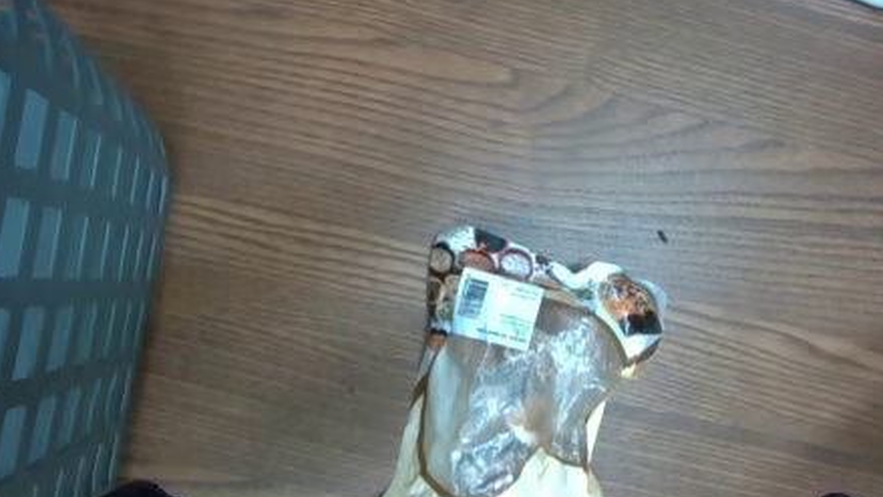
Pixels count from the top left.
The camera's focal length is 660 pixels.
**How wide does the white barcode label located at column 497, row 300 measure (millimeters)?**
46 millimeters

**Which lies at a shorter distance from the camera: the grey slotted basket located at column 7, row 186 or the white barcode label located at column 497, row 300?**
The grey slotted basket

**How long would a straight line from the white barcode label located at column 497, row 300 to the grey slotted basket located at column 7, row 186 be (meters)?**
0.239 meters

